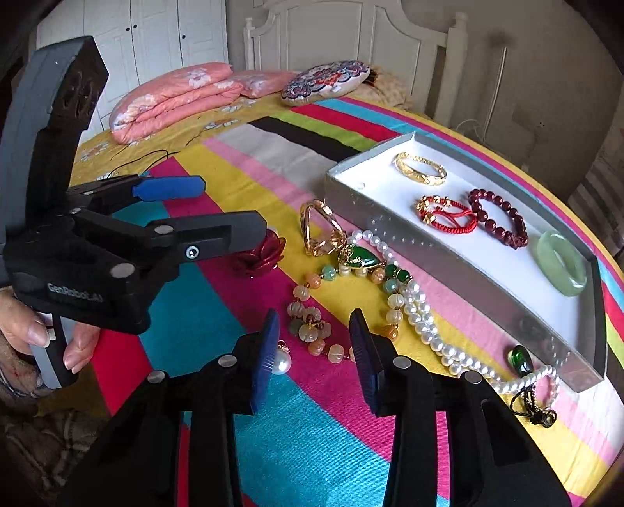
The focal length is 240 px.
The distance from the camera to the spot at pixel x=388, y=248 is 0.16 metres.
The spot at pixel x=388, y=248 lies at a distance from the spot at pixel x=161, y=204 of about 0.22 metres.
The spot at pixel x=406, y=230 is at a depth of 0.15 metres.
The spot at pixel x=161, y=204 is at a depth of 0.21 metres.
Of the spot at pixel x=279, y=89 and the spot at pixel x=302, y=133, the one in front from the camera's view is the spot at pixel x=302, y=133.
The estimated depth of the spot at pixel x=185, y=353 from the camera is 0.12 metres.
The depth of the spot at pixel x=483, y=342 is 0.12 metres.
